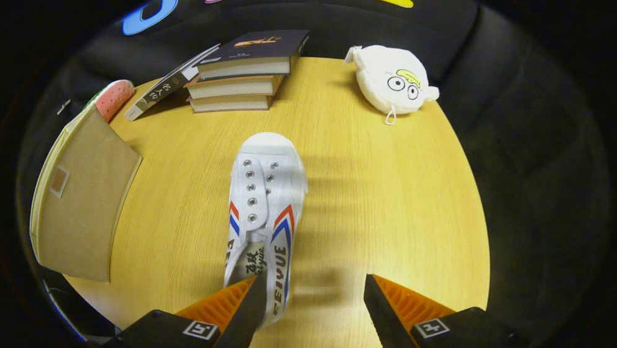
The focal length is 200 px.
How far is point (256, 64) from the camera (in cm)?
23.6
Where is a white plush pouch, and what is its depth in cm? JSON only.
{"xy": [393, 85], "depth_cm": 28.5}
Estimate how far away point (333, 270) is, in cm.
22.7
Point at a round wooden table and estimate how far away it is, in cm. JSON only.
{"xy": [386, 218], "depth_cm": 26.1}
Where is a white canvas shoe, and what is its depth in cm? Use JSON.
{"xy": [266, 213], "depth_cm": 19.9}
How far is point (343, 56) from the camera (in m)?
0.535
